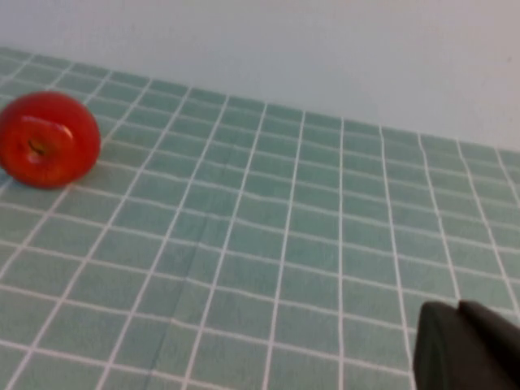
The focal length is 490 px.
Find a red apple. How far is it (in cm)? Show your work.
Location: (48, 138)
Endpoints: (50, 91), (50, 188)
Size in the image = 188 - 91 = 97 px
Actual size ≈ 7.9 cm
Depth = focal length · actual size / size in the image = 490 · 7.9 / 97 = 39.9 cm
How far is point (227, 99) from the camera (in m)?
0.607
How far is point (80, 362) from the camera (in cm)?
30.9
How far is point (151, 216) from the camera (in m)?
0.423
